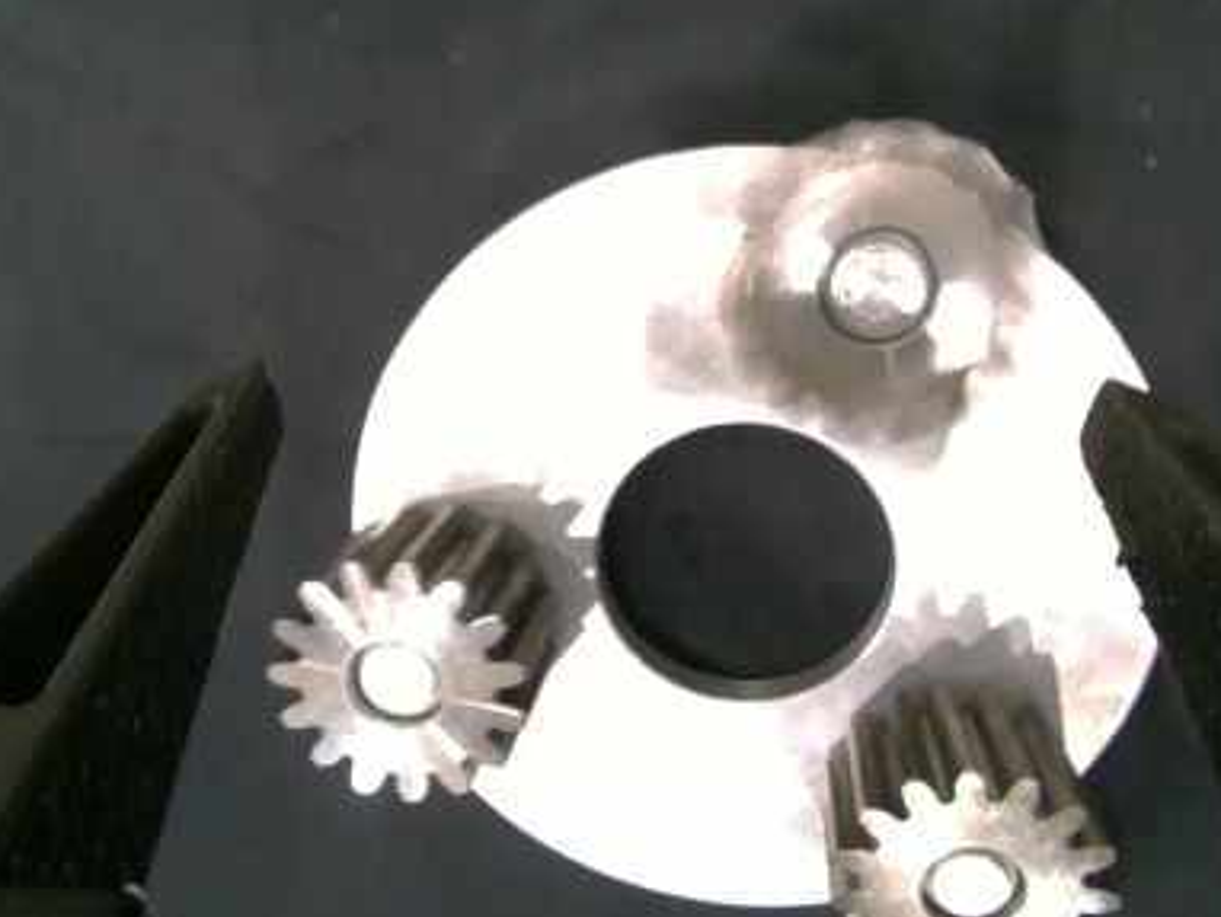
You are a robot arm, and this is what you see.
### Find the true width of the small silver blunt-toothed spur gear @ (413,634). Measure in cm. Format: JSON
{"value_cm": 4}

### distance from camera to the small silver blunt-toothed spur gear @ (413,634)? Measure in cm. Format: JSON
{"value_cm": 15}

